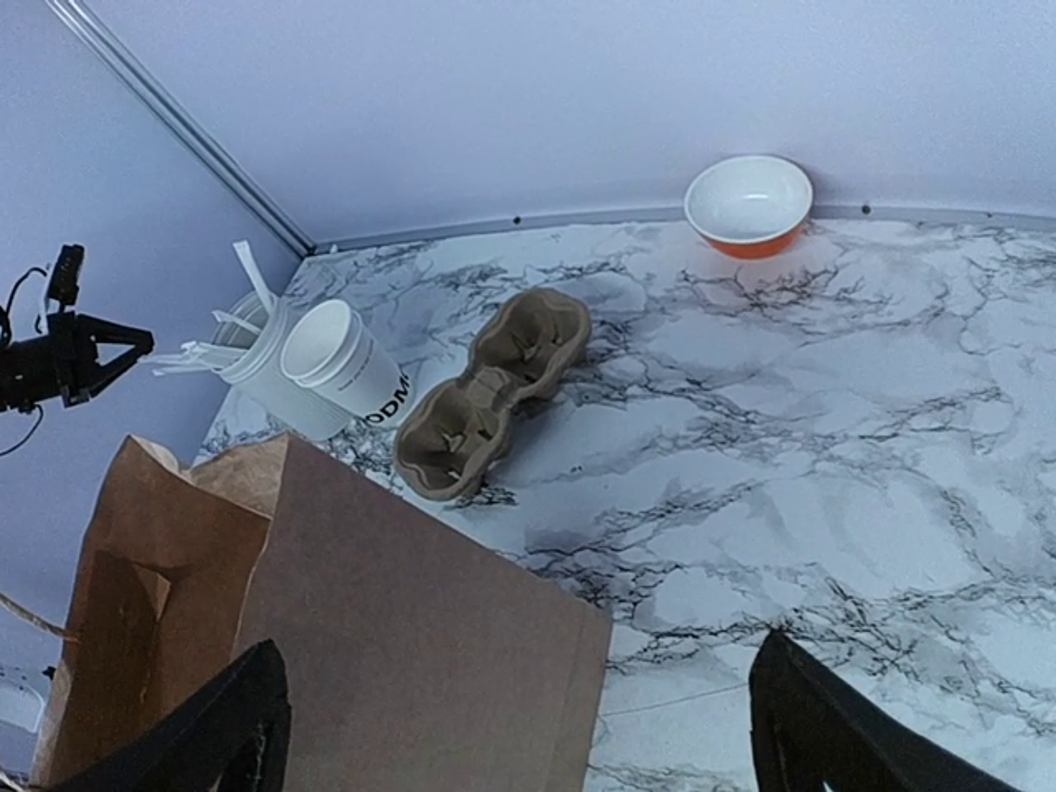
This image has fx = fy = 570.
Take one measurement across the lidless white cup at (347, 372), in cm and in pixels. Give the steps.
True span ≈ 7.2 cm
Edges: (324, 396), (377, 343)
Span in the image = √((377 - 324)² + (396 - 343)²) = 75 px
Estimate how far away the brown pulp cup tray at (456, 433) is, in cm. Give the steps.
True span ≈ 21.3 cm
Edges: (413, 489), (569, 297)
Span in the image = √((569 - 413)² + (489 - 297)²) = 247 px
Distance from the camera = focal length · true span / span in the image = 570 · 21.3 / 247 = 49.2 cm
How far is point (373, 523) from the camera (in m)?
0.173
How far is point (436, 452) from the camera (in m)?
0.517
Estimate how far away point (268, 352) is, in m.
0.523
